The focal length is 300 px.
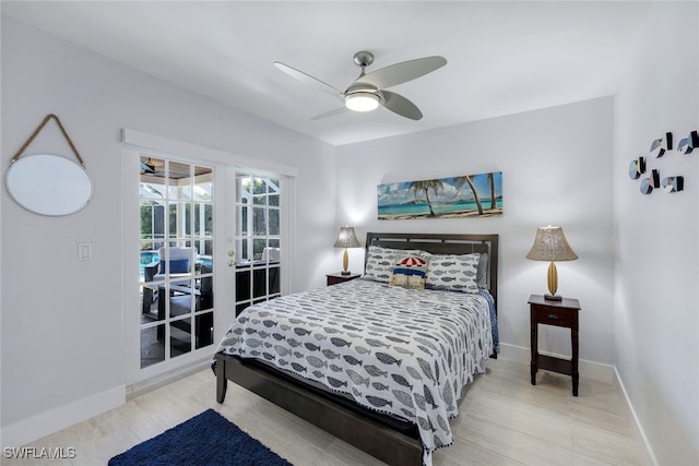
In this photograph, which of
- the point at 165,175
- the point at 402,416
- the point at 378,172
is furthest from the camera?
the point at 378,172

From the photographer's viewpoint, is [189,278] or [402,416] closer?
[402,416]

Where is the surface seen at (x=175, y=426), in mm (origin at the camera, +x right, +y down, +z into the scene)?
(-1196, 1327, 2094)

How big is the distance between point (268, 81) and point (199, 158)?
3.23ft

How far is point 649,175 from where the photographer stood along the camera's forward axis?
1.75m

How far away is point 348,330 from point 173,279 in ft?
6.02

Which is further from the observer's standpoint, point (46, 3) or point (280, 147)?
point (280, 147)

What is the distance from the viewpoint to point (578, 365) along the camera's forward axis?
8.56 feet

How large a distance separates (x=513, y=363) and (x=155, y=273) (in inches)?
140

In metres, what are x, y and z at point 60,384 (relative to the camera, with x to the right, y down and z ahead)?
(-1.95, 1.02, 2.06)

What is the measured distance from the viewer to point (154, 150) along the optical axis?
258 cm

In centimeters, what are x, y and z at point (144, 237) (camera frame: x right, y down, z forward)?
(-172, 4, 256)

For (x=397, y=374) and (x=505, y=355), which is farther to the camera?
(x=505, y=355)

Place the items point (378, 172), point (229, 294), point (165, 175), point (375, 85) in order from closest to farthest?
point (375, 85) → point (165, 175) → point (229, 294) → point (378, 172)

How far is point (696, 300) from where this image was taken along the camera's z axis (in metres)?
1.16

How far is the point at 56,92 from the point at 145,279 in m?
1.47

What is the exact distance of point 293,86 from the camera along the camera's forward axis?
265 centimetres

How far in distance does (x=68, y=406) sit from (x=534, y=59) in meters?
4.09

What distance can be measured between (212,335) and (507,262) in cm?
316

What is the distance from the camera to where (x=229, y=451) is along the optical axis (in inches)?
73.2

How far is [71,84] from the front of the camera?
211 centimetres

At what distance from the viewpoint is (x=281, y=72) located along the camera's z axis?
2412 millimetres

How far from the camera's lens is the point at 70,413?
2.09 meters
